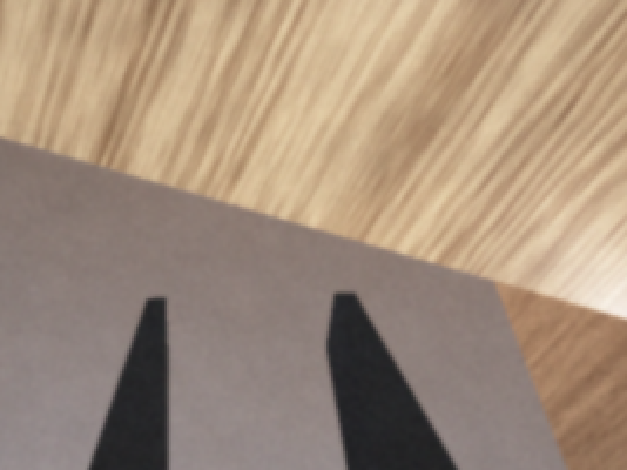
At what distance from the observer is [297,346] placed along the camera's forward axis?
834 mm

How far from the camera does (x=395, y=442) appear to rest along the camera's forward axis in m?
0.107

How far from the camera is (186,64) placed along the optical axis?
0.326m

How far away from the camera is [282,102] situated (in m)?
0.343
